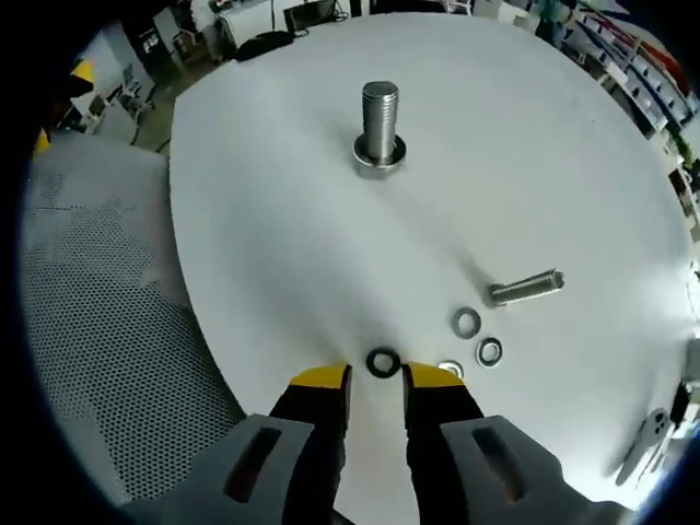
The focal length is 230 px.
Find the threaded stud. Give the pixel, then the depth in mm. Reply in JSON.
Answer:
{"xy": [380, 126], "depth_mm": 111}

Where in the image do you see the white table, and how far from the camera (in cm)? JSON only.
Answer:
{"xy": [272, 218], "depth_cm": 14.5}

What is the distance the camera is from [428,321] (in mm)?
126

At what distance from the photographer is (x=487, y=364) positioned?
0.384 feet

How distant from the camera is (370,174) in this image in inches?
5.76

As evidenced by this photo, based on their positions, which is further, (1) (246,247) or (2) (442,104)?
(2) (442,104)

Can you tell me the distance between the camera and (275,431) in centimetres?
5.1

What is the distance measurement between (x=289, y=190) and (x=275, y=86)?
0.543 feet

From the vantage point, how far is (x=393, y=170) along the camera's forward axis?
14.4 cm

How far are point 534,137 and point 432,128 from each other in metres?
0.120

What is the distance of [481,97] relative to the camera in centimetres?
18.2

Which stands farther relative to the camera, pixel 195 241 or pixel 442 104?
pixel 442 104

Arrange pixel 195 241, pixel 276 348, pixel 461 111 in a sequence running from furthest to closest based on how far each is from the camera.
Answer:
pixel 461 111, pixel 195 241, pixel 276 348

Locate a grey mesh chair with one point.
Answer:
[98,306]

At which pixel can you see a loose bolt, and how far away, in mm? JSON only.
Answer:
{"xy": [528, 288], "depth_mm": 87}

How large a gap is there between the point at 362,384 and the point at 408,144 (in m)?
0.167

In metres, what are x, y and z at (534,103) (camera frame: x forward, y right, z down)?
(0.188, 0.219, -0.210)

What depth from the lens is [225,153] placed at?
0.543ft

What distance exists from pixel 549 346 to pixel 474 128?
188 millimetres

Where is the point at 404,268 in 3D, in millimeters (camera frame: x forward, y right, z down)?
(134, 21, 3)

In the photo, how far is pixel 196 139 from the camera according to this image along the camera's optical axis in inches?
6.99

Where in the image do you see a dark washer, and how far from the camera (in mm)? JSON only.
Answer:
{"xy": [383, 362], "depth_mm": 120}
